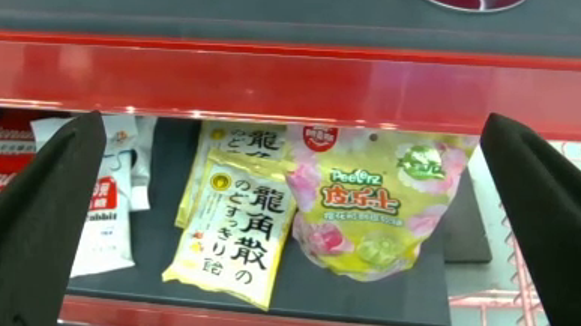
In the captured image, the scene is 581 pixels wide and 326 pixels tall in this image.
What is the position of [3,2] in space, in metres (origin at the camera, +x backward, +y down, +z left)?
(-0.246, -0.085, 0.151)

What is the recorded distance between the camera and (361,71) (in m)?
0.237

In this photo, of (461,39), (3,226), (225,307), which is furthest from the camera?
(225,307)

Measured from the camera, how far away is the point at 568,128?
0.828ft

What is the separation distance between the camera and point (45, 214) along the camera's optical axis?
0.088 m

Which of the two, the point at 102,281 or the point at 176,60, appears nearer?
the point at 176,60

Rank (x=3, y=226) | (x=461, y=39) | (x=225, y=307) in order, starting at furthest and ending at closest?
(x=225, y=307) → (x=461, y=39) → (x=3, y=226)

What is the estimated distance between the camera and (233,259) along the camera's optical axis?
596 millimetres

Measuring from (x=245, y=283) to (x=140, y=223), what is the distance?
167 mm

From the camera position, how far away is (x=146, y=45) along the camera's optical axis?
23.5 centimetres

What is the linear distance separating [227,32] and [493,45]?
12.3 centimetres

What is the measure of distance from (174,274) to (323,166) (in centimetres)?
23.2

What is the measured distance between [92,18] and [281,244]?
423 mm

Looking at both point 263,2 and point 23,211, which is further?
point 263,2

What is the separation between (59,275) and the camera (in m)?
0.095

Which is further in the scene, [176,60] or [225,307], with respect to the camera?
[225,307]

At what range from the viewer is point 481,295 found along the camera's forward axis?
105.2 centimetres

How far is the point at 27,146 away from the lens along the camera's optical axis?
669mm

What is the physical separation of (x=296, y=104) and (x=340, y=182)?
275 mm

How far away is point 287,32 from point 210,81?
0.146 feet

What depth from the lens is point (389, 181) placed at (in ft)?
1.632

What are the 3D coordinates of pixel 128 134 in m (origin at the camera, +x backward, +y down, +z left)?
(-0.661, -0.039, 0.223)

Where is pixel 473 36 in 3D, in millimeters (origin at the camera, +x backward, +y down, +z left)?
(-233, -58, -83)
